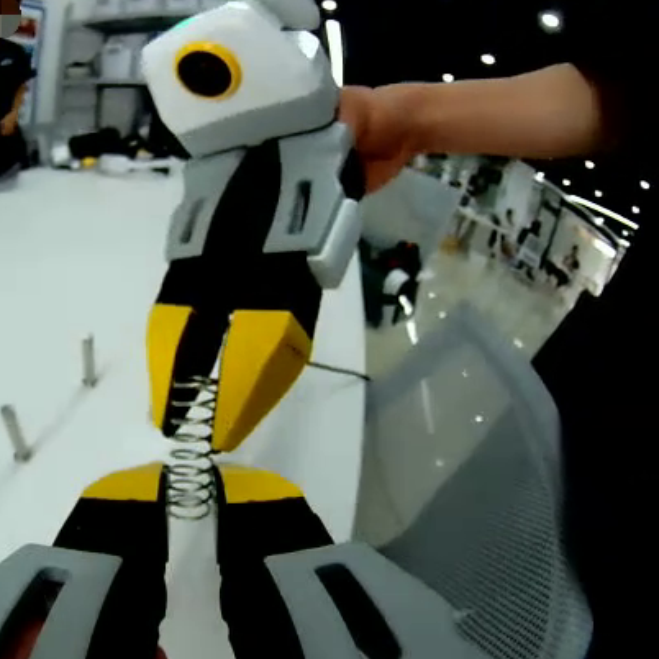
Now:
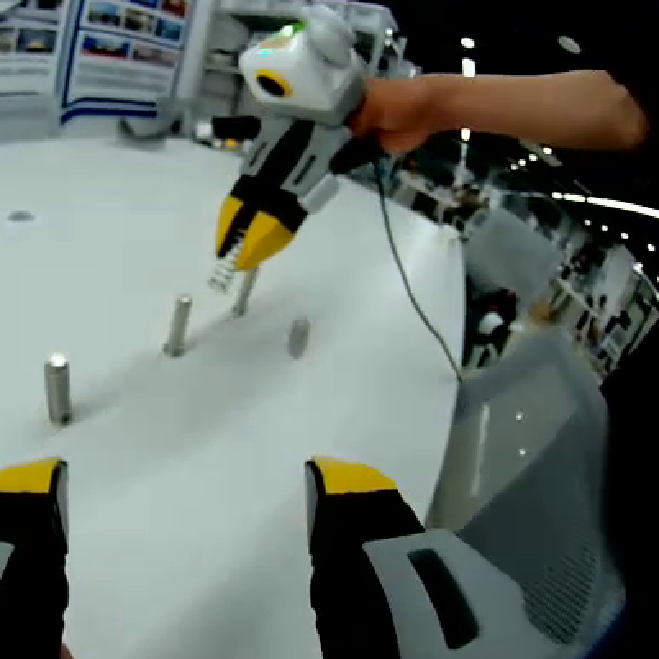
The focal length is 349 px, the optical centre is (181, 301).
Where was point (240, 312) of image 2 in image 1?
[91, 382]
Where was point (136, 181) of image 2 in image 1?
out of view
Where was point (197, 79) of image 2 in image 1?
[54, 99]
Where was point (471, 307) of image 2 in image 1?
[371, 268]
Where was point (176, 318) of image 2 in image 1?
[9, 428]
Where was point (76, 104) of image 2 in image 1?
out of view
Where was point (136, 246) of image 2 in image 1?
out of view
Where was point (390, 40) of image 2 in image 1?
hidden
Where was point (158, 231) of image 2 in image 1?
[4, 299]
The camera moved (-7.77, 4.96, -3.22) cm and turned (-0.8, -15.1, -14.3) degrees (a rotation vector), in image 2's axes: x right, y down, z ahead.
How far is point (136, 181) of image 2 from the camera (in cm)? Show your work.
In image 1: out of view, so can't triangulate
Estimated depth ≈ 70.5 cm
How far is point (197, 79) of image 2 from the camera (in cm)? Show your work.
In image 1: (54, 99)
Lens distortion: too large to triangulate
Estimated depth ≈ 249.4 cm
